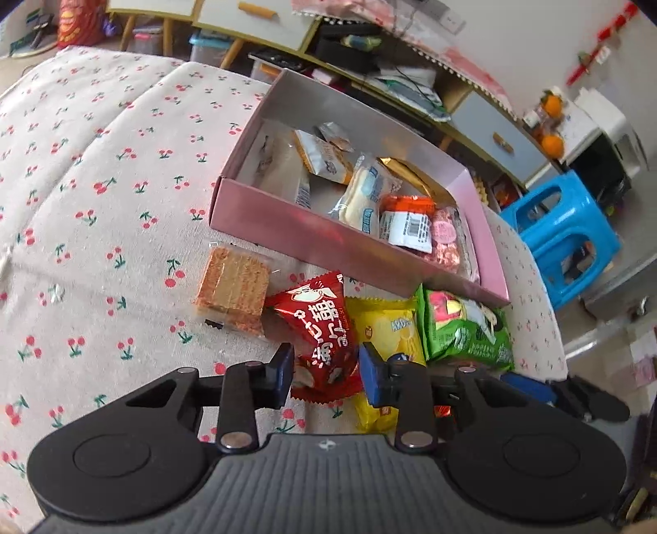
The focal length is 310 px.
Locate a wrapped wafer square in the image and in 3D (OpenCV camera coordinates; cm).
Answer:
(231, 287), at (-4.9, 0.4, 15.3)

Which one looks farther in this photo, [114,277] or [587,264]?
[587,264]

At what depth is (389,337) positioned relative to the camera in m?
0.186

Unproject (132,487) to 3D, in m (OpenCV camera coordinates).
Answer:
(-0.036, 0.039, 0.038)

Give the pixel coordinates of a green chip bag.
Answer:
[464,328]

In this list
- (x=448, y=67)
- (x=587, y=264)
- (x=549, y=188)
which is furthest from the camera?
(x=587, y=264)

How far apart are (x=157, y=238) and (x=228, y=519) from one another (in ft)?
0.559

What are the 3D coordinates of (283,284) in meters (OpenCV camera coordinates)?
(-0.027, 0.003, 0.195)

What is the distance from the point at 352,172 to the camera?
26.6 cm

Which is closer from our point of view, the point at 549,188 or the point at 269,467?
the point at 269,467

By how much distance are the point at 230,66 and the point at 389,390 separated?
45.02 inches

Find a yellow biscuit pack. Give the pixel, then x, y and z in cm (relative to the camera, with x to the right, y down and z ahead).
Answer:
(388, 328), at (4.0, 3.1, 18.9)

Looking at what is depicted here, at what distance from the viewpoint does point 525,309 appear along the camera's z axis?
0.337 meters

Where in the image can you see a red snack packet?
(324,328)

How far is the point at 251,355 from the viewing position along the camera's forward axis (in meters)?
0.161

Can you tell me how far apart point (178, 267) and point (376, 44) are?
3.001ft

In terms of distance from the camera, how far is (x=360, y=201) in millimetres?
227

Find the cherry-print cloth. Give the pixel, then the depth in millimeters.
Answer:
[102, 205], 158 millimeters

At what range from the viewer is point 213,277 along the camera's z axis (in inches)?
5.95

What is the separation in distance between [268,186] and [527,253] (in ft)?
1.445

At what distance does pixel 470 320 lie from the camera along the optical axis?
19.7 centimetres

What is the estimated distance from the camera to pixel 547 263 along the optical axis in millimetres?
835
